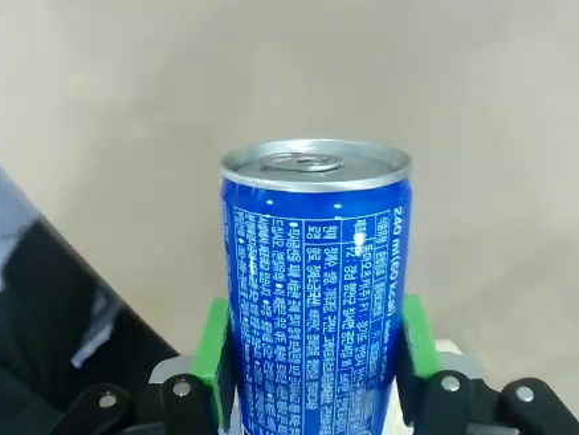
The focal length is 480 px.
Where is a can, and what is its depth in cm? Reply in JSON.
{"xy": [314, 210], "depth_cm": 10.4}
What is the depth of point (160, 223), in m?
0.44
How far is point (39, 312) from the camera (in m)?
0.72
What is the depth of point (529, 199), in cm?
38.1
